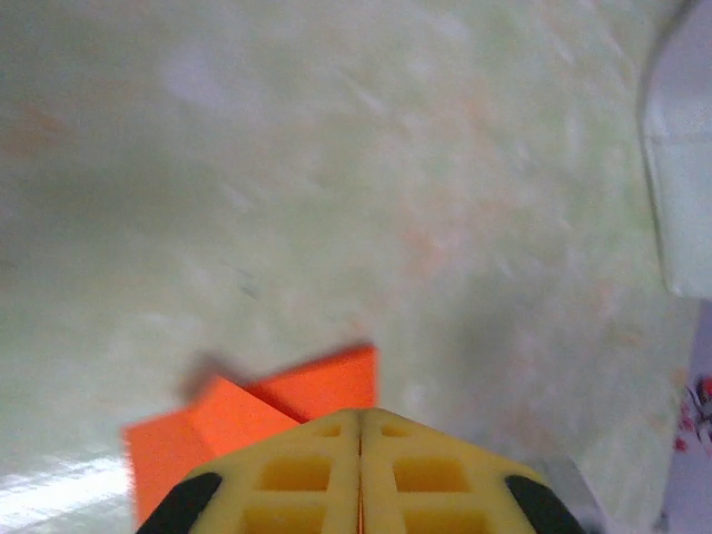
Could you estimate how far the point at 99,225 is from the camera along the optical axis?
0.117 metres

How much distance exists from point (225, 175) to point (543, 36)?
0.648 feet

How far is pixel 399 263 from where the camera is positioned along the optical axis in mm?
192

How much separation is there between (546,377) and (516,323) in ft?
0.218

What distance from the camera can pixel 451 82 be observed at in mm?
195

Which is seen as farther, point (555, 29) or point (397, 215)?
point (555, 29)

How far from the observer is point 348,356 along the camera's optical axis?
0.181 metres

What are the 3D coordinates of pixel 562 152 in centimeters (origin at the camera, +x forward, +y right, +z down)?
(26.6, 12.6, -7.0)

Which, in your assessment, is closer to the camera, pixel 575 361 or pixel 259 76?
pixel 259 76

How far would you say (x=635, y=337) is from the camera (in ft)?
1.330

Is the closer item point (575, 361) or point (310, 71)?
point (310, 71)

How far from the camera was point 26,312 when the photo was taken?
11.0cm

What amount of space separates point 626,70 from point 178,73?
31.4 centimetres

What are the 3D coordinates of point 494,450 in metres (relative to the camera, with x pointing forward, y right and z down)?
(0.270, 0.086, 0.114)

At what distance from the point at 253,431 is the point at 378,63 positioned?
144 mm

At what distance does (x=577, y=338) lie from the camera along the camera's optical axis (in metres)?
0.323

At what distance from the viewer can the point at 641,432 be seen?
46.3 centimetres

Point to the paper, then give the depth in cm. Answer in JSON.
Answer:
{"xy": [324, 384], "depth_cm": 17.3}
